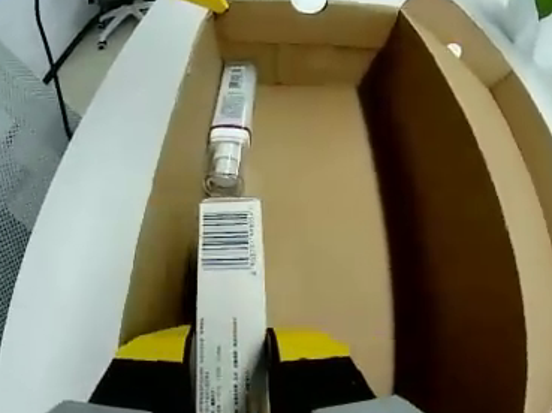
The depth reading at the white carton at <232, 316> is 0.115 m.
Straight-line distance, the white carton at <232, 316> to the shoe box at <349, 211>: 0.124 m.
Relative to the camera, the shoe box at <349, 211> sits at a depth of 0.213 m.
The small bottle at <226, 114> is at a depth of 0.216 m.
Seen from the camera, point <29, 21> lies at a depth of 1.083 m.
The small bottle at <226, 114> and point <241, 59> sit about 0.068 m from each other.
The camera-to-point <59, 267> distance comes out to 0.185 m.
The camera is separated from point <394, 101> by 0.228 m.
